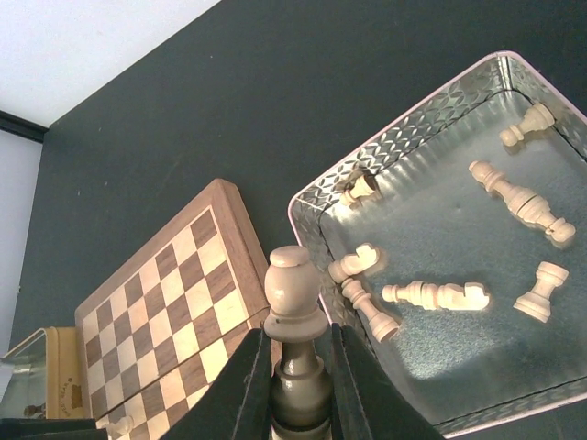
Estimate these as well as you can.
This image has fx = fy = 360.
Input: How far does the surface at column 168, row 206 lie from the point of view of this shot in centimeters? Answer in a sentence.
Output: It's roughly 43.4 centimeters from the lens.
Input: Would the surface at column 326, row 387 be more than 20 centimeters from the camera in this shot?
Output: nope
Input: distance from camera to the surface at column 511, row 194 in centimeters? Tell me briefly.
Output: About 21.1 centimeters.
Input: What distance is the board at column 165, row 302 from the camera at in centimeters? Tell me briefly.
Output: Roughly 36.1 centimeters from the viewpoint.
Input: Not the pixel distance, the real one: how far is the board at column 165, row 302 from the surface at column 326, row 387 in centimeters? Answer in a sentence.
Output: I get 31.0 centimeters.
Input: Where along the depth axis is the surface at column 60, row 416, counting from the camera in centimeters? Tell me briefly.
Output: 39.8 centimeters from the camera.
